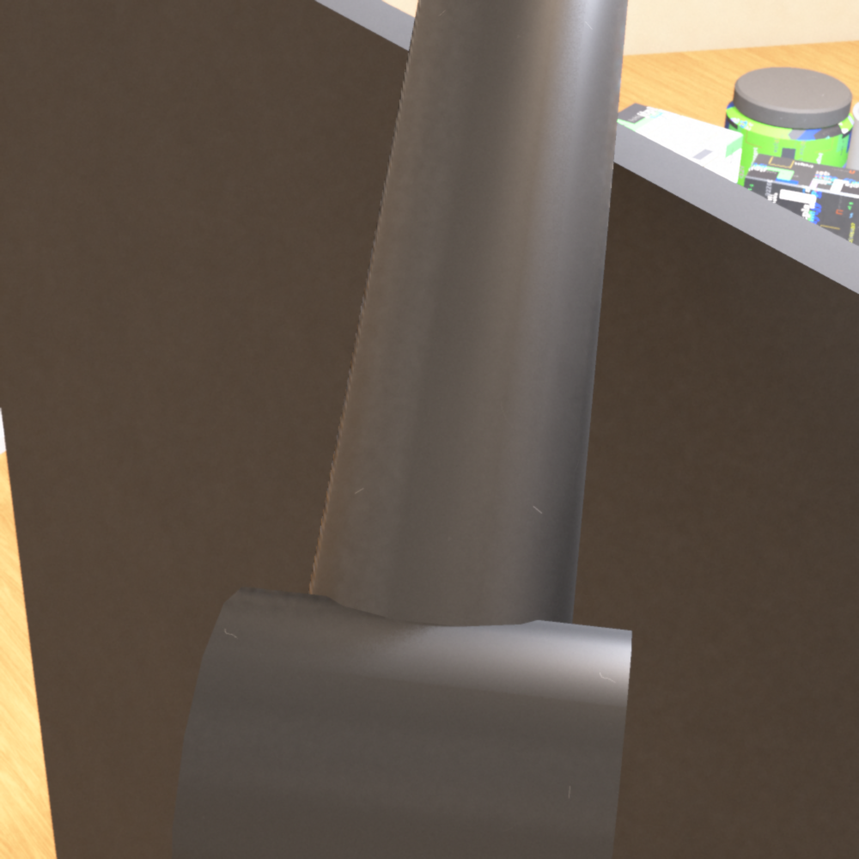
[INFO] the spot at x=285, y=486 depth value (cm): 75.9
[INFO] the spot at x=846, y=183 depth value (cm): 103.3
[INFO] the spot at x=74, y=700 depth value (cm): 110.1
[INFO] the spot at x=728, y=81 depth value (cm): 393.2
